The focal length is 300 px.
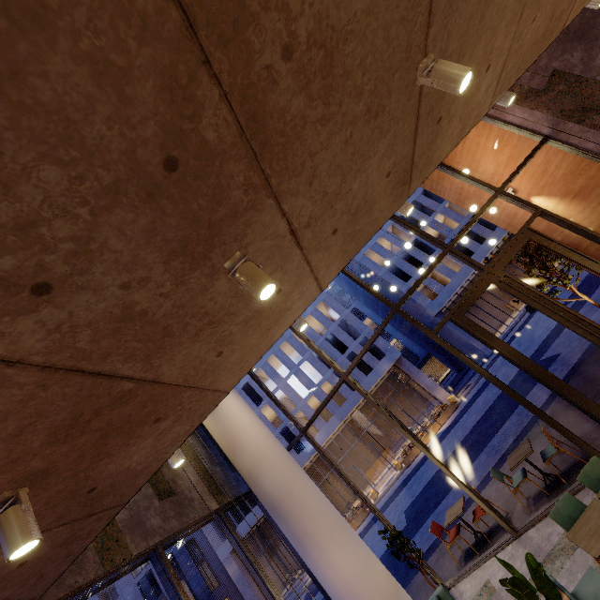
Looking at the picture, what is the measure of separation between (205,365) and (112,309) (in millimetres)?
1132

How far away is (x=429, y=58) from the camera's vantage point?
2125 mm

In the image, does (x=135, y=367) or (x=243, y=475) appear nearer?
(x=135, y=367)

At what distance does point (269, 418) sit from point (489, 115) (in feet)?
114

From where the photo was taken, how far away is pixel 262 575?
5949 millimetres

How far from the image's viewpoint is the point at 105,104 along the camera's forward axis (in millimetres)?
1031

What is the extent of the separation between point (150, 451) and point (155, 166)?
2.60m

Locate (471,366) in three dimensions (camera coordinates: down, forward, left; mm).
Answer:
(1397, 6340, -3616)

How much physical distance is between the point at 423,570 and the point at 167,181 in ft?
29.1

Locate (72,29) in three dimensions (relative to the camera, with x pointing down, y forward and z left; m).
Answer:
(-0.79, 0.88, 0.66)

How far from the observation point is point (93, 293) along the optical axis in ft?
4.67

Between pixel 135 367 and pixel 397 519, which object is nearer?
pixel 135 367

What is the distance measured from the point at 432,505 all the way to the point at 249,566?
9.87 metres

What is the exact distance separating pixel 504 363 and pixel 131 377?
24281 millimetres

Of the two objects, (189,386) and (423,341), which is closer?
(189,386)

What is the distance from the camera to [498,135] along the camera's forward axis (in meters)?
8.60

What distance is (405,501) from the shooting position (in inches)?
657

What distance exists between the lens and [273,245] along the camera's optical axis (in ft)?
7.22

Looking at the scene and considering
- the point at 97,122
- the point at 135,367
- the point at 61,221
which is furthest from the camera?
the point at 135,367

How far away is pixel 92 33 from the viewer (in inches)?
35.7

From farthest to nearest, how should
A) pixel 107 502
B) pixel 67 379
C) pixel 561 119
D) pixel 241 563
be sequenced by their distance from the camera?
pixel 241 563, pixel 561 119, pixel 107 502, pixel 67 379

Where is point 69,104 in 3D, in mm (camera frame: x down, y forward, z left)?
(-631, 968, 742)

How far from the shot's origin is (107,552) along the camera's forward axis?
411 centimetres
